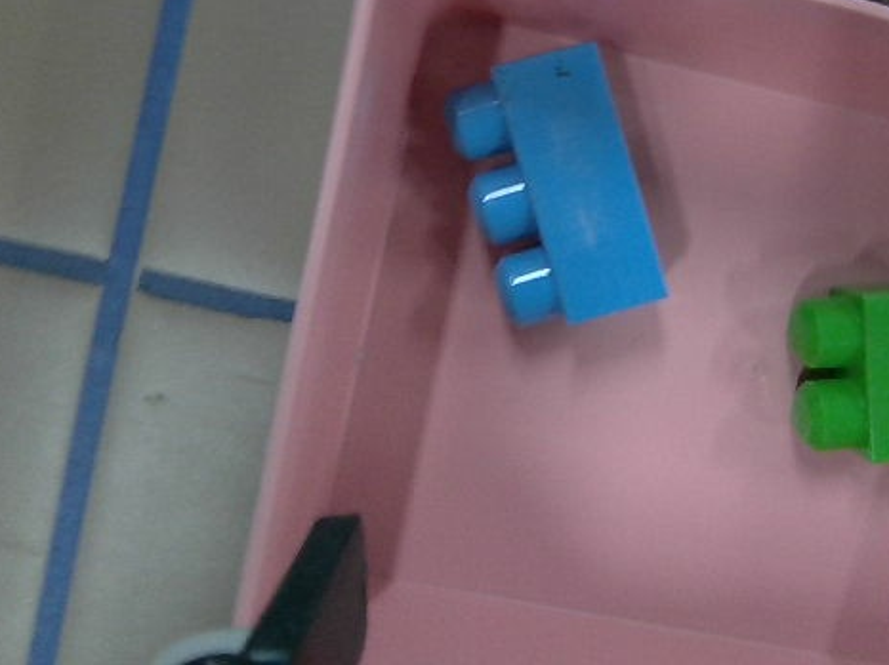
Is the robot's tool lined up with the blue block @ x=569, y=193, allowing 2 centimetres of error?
no
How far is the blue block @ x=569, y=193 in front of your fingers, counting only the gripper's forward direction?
16.0 centimetres
